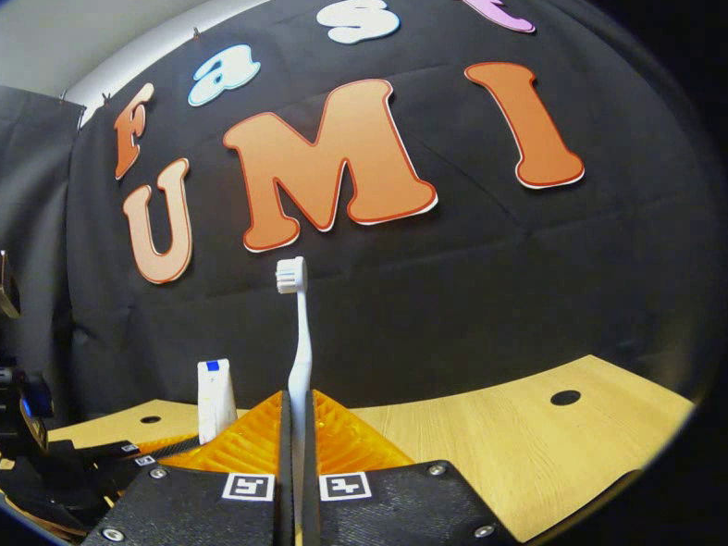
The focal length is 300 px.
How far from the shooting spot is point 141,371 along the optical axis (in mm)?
643

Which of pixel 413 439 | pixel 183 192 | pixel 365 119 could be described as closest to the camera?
pixel 413 439

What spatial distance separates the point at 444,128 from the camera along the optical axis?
43.2cm

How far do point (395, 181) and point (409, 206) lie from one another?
51mm

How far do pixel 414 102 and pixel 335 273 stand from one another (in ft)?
1.225

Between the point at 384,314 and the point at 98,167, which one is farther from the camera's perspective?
the point at 98,167

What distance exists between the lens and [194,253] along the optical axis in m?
0.571

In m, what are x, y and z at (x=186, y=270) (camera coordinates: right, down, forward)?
(-0.398, -0.004, 0.583)

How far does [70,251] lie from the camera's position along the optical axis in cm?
62.2

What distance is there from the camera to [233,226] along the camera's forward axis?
538 millimetres

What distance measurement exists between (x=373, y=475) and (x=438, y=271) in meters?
0.426

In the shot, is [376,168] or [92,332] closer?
[376,168]

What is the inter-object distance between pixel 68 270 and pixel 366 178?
101.6 cm

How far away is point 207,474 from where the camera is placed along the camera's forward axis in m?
0.057

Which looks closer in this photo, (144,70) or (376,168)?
(376,168)

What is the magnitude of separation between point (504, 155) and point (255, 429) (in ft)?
1.692

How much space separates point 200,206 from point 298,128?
0.287 m

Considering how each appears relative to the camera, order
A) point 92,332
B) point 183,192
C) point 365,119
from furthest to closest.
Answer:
point 92,332, point 183,192, point 365,119

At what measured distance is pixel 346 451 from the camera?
0.089 m

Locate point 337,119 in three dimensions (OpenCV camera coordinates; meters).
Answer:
(-0.033, -0.305, 0.459)

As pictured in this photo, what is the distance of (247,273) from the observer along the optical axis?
1.786ft

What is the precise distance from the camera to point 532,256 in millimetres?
437

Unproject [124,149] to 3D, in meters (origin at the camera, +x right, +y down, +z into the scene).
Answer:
(-0.712, -0.444, 0.612)
